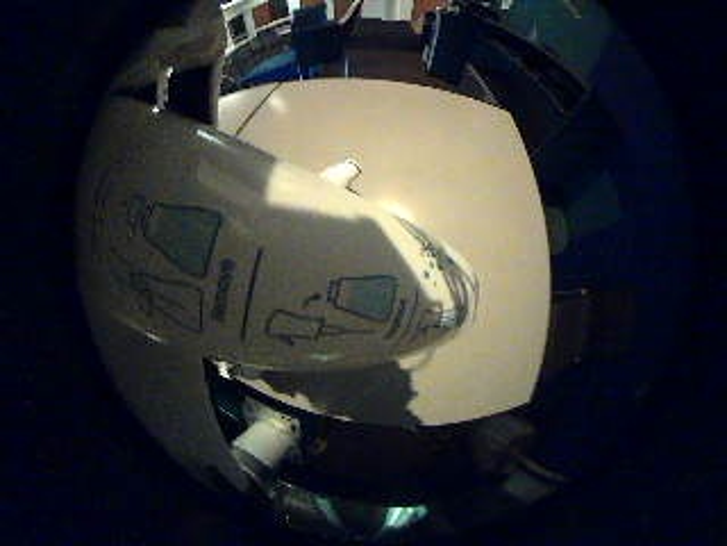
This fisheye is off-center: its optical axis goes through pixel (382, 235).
Q1. Depth estimate for the pale tan table @ (x=466, y=194), please. Give it in cm.
A1. Its depth is about 31.2 cm.

Q2. Any idea how far the spot at pixel (x=469, y=358) is from the spot at pixel (x=464, y=249) in cm?
A2. Roughly 18.5 cm.

Q3. Which is at a greater distance from the camera, the spot at pixel (x=341, y=158) or the spot at pixel (x=464, y=249)?
A3. The spot at pixel (x=341, y=158) is further away.

Q4. depth from camera for the spot at pixel (x=469, y=358)
Give it in cm.
A4. Looks like 21.6 cm.

Q5. Where along the depth axis is the spot at pixel (x=485, y=135), counting from the camera in cm?
A5. 37.8 cm from the camera.

